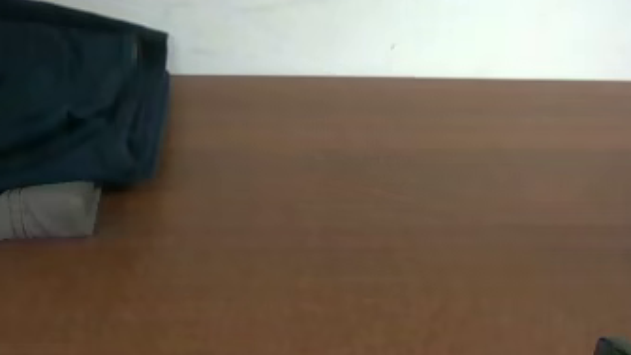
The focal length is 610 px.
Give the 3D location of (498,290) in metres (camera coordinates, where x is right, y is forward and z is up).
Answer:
(0.109, 0.369, -0.067)

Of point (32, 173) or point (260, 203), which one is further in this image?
point (260, 203)

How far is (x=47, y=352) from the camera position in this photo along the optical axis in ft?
1.017

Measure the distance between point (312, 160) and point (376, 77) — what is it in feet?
0.599

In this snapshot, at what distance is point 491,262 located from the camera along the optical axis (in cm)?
39.1

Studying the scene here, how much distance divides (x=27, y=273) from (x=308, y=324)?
0.556 ft

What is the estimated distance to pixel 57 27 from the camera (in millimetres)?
544

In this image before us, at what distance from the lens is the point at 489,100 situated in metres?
0.598

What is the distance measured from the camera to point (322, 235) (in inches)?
15.95

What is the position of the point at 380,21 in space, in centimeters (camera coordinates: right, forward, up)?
(6.4, 60.2, 15.5)

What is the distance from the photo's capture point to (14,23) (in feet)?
1.752

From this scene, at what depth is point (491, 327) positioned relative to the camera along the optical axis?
344 mm

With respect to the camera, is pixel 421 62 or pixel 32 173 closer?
pixel 32 173

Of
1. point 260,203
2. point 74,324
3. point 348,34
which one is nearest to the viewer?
point 74,324

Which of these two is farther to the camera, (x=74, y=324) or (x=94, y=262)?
(x=94, y=262)

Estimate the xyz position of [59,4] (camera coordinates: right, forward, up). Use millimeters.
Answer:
(-245, 569, 165)

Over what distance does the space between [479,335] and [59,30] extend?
0.441 meters

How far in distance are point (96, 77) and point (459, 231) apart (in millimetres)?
309

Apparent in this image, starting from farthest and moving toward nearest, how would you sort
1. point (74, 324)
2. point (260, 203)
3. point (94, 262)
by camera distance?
point (260, 203) → point (94, 262) → point (74, 324)

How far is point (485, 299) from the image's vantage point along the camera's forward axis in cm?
36.2

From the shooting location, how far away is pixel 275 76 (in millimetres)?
620

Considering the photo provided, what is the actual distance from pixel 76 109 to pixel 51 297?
0.499ft

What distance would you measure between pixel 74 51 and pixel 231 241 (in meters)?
0.248
